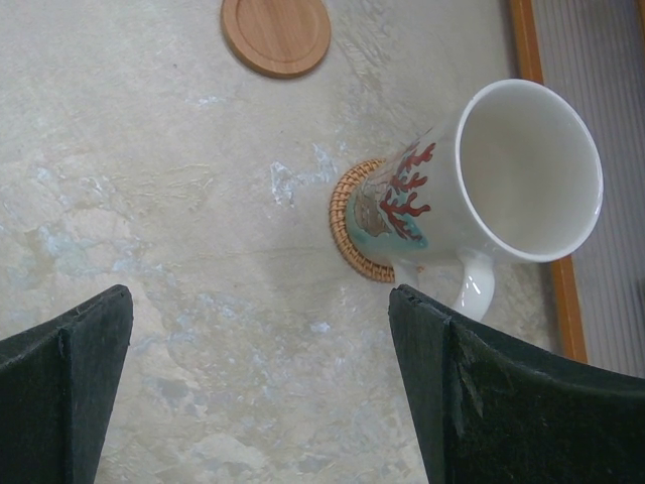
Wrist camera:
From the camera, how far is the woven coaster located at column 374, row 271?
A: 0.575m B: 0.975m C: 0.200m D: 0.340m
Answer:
D
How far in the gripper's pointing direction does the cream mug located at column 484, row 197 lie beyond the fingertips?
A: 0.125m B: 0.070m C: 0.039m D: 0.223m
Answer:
A
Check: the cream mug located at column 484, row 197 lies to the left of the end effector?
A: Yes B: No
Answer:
B
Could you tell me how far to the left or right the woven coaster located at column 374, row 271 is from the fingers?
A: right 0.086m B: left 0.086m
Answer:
A
